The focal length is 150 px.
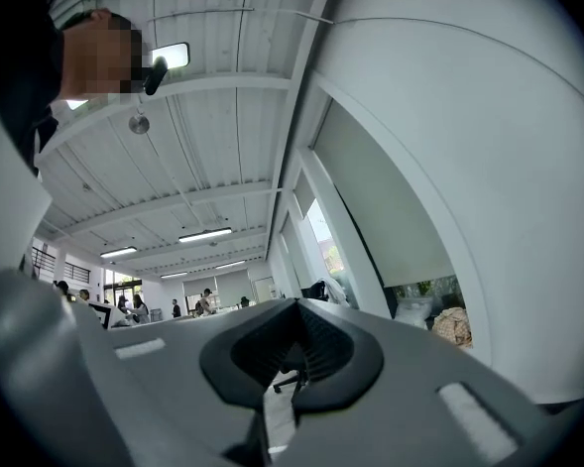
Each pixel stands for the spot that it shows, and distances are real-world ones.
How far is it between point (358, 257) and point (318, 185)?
76.9 cm

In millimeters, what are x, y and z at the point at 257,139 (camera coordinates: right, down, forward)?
(-446, -1175, 1664)

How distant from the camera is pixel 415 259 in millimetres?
809

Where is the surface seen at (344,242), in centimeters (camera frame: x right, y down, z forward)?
(44.1, 7.7, 121.2)

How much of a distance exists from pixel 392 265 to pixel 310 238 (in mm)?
1215

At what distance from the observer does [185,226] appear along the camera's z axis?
9.298ft

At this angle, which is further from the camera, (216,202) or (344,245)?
(216,202)

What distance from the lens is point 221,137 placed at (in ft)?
4.895

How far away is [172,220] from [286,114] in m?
2.750

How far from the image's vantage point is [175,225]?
2664 millimetres

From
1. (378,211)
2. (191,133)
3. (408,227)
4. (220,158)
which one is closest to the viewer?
(408,227)

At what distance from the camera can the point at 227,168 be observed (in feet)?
6.421

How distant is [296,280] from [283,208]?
1.631 m

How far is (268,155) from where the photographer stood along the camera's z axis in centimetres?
195.1

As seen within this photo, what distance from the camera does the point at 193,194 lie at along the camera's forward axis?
2.096 meters

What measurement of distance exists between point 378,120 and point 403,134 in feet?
0.581

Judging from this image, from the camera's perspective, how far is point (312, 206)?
1988 millimetres

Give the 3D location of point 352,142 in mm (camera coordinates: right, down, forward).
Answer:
(499, -761, 1068)

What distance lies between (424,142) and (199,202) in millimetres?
2633

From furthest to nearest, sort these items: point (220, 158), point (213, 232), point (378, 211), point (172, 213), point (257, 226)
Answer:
point (257, 226)
point (213, 232)
point (172, 213)
point (220, 158)
point (378, 211)

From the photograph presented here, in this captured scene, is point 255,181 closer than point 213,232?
Yes

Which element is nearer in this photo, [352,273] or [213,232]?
[352,273]

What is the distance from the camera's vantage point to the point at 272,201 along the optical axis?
2.769m
